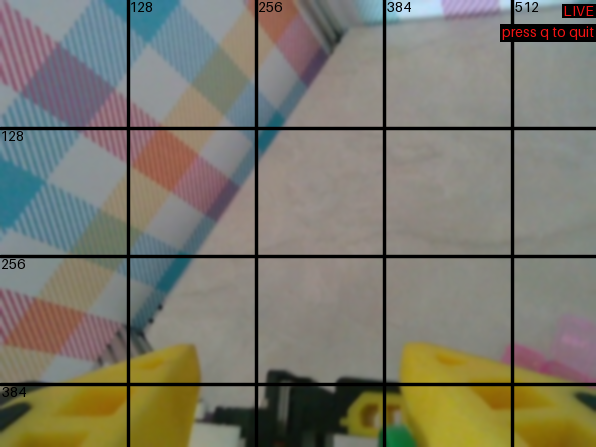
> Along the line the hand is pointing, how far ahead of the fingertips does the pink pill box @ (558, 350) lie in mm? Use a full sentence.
In the pointing direction, the distance still to close between the jaws and the pink pill box @ (558, 350) is 164 mm.
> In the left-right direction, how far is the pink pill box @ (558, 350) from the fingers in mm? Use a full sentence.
The off-center distance of the pink pill box @ (558, 350) from the gripper centerline is 224 mm to the right.
